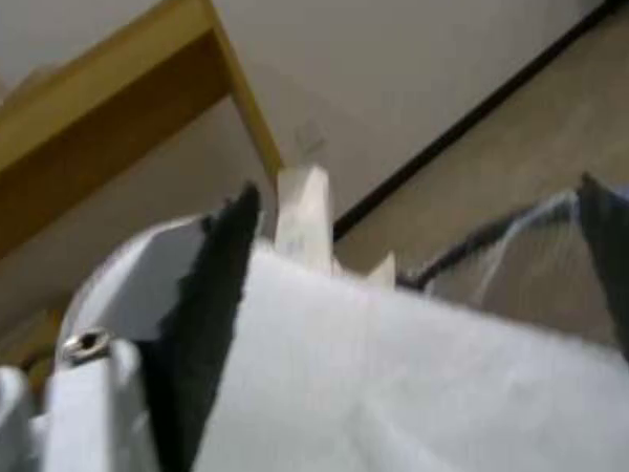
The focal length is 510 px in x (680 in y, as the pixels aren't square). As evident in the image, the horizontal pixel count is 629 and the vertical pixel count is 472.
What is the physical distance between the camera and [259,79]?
1870mm

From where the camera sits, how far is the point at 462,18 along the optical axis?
2014 mm

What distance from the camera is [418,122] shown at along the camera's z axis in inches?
79.77

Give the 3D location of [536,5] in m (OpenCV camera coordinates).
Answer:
(0.954, -0.746, 2.075)

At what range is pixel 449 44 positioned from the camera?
2.02 metres

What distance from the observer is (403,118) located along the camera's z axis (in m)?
2.01

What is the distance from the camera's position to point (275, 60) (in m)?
1.87

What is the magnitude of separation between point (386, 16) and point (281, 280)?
6.115ft

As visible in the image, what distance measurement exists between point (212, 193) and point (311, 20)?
596 mm

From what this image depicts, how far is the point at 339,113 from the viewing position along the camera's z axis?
1955mm

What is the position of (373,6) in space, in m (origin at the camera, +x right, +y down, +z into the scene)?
(0.230, -0.662, 1.931)

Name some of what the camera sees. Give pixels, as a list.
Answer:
- paper (424,427)

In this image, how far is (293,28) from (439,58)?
0.60 metres

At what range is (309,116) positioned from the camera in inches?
76.03
